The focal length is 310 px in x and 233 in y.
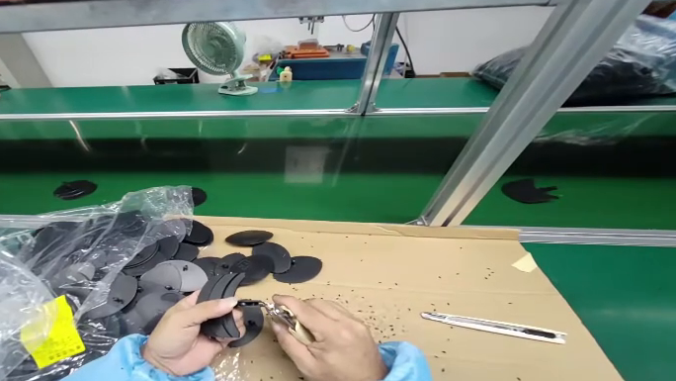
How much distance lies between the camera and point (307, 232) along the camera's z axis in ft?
1.676

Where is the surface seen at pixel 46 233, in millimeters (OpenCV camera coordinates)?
(-434, 81, 359)

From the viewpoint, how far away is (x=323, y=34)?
86.29 inches

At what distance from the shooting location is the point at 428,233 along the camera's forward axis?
53.1 centimetres

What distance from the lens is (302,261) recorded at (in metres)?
0.442

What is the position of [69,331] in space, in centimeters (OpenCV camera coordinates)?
(-27.6, 19.6, 24.2)

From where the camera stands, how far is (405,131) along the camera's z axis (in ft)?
3.616

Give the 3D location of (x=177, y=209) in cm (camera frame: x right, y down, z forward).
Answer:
(-26.9, 4.0, 47.6)

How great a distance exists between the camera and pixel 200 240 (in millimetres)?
435

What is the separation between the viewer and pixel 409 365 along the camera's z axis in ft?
0.866

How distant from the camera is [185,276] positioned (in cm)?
35.5

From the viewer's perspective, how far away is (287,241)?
481 mm
